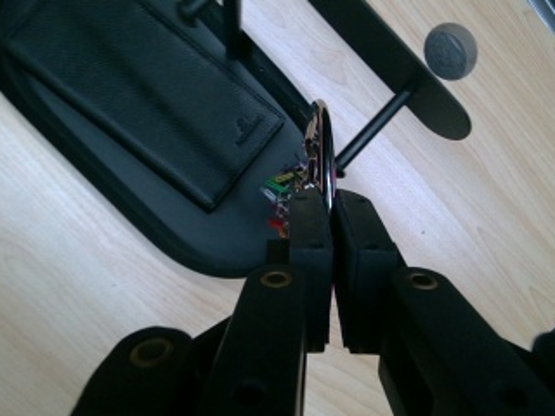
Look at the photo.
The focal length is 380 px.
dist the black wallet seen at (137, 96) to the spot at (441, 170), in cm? 25.8 cm
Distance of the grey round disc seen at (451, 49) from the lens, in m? 0.318 m
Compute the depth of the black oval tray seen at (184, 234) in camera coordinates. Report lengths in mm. 304 mm
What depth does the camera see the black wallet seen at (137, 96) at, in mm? 297 mm
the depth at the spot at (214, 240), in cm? 30.5 cm
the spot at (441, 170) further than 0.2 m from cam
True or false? true
